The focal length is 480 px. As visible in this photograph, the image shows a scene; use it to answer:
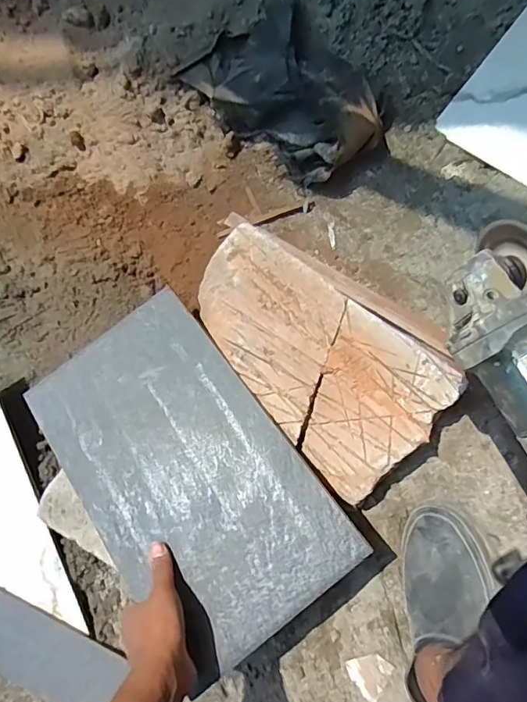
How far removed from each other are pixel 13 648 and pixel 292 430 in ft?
1.478

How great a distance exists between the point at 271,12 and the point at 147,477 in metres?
0.676

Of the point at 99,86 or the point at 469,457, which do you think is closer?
the point at 469,457

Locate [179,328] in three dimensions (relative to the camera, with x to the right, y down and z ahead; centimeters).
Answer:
(-10.4, -2.8, 59.5)

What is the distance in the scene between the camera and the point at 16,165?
0.778 meters

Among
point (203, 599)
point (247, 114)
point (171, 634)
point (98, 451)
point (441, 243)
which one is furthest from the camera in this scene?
point (247, 114)

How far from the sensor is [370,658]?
0.561 m

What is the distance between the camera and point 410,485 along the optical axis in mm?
601

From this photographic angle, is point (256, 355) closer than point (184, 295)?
Yes

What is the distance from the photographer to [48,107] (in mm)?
773

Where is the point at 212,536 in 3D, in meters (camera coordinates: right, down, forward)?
(-0.054, 0.197, 0.509)

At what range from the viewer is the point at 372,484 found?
1.791 feet

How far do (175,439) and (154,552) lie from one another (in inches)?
4.77

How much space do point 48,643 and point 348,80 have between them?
32.70 inches

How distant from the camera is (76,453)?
57.0 centimetres

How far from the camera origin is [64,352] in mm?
713

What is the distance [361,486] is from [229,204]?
1.457 ft

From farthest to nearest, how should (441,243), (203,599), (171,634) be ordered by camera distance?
(441,243) → (203,599) → (171,634)

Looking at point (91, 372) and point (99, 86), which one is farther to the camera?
point (99, 86)

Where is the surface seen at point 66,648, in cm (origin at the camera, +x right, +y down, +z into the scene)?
(-24.6, 37.3, 60.3)

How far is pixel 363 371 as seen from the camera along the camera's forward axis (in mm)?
559

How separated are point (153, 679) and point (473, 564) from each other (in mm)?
355

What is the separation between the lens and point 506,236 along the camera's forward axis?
423 millimetres
